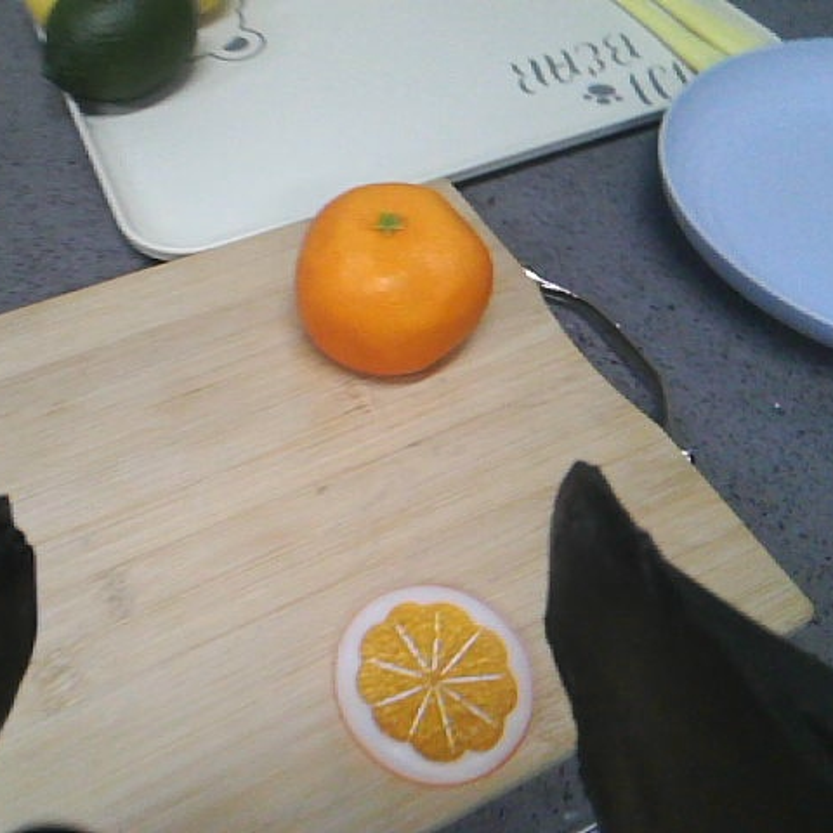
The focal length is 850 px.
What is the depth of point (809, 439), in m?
0.327
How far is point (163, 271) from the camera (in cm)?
36.8
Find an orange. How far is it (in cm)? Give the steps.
Position in the image: (393, 273)
Opposite edges: (297, 279), (491, 279)
Size in the image = 491 - 297 = 194 px
Actual size: about 7.1 cm
Depth = focal length * actual size / size in the image = 850 * 7.1 / 194 = 31.1 cm
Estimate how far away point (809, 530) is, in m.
0.304
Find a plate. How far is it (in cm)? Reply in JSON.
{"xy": [764, 137], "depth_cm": 43.0}
